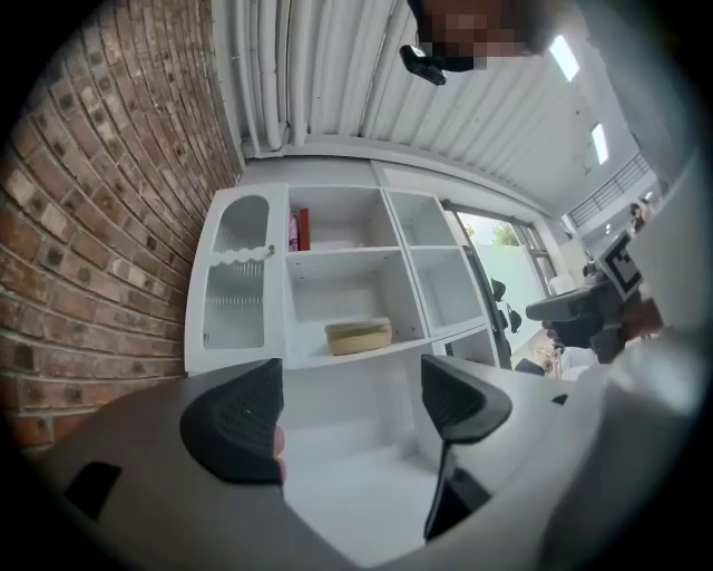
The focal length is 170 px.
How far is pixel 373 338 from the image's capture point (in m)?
0.479

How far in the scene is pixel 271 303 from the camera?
40.5 cm

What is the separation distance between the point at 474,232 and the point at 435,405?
2340mm

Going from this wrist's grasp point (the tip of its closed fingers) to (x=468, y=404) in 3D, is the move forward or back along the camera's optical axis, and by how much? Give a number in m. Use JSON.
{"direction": "back", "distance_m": 0.063}

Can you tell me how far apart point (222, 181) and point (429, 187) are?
181.7 centimetres

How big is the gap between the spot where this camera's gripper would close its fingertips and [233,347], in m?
0.417

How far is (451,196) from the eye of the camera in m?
1.736

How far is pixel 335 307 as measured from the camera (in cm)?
69.3

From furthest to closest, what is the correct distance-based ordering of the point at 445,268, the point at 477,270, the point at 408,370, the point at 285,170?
1. the point at 477,270
2. the point at 285,170
3. the point at 445,268
4. the point at 408,370

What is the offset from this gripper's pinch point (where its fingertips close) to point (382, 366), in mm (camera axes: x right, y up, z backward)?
(115, -341, -597)

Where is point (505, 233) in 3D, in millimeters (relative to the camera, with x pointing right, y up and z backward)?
(2321, 714, -2045)

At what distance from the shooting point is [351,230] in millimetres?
861

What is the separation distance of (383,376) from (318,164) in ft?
4.923

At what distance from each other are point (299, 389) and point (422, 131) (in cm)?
214.7

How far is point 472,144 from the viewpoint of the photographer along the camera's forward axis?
4.360 ft

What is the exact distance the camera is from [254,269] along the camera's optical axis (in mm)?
434

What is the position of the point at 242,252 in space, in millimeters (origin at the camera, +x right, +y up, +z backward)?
(-333, 79, -436)

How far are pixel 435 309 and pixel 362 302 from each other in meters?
0.369

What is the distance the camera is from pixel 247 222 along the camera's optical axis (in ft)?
1.668

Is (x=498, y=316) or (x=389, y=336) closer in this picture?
(x=389, y=336)

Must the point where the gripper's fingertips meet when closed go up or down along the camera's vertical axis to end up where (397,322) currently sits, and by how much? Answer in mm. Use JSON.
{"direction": "down", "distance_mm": 116}

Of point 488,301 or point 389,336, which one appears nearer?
point 389,336

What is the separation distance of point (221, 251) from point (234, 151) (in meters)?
0.899

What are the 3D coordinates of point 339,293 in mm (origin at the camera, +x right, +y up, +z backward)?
(-70, -61, -716)

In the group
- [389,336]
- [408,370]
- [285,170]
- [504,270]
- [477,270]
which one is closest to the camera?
[389,336]

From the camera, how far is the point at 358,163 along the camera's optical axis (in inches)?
50.31

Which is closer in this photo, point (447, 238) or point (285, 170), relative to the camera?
point (447, 238)
